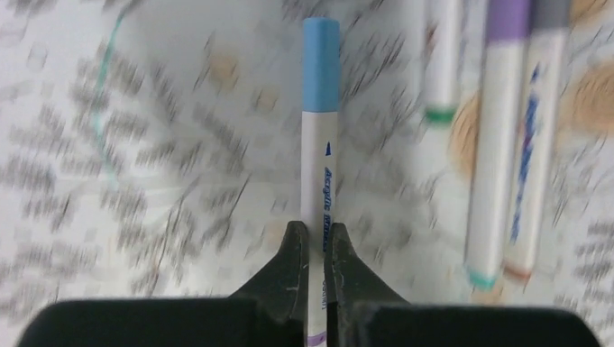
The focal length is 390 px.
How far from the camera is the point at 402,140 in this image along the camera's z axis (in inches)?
5.75

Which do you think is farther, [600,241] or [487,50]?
[600,241]

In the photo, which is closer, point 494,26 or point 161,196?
point 494,26

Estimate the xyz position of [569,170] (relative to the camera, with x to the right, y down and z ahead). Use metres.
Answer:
(0.101, -0.001, 0.145)

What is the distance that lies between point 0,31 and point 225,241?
4.43 inches

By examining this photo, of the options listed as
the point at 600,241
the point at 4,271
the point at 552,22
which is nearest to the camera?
the point at 552,22

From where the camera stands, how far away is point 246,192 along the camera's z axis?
0.512 ft

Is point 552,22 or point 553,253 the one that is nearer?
point 552,22

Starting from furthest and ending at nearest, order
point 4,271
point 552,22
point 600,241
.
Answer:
1. point 4,271
2. point 600,241
3. point 552,22

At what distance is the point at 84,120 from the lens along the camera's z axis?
0.501 ft

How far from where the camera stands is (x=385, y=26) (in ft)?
0.447

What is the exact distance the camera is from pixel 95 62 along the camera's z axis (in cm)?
14.7

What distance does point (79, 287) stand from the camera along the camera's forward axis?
0.173 meters

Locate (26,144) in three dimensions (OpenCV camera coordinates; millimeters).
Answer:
(-110, -11, 157)

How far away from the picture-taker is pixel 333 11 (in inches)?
5.36

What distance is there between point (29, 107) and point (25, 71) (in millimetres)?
13

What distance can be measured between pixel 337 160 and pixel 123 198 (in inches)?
3.48

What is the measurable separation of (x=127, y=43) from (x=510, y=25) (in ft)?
0.436

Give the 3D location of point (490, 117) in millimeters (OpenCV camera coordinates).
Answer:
(65, -20, 135)

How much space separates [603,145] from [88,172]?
200 millimetres

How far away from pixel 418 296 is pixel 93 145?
0.479 ft

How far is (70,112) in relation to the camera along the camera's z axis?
6.00 inches

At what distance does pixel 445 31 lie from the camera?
0.127 metres
